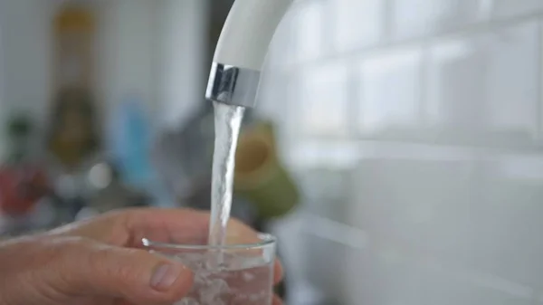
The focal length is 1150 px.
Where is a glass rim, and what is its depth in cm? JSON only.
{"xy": [246, 245], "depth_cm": 58.5}
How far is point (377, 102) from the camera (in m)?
0.756
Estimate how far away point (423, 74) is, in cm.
69.0
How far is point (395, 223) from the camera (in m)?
0.719
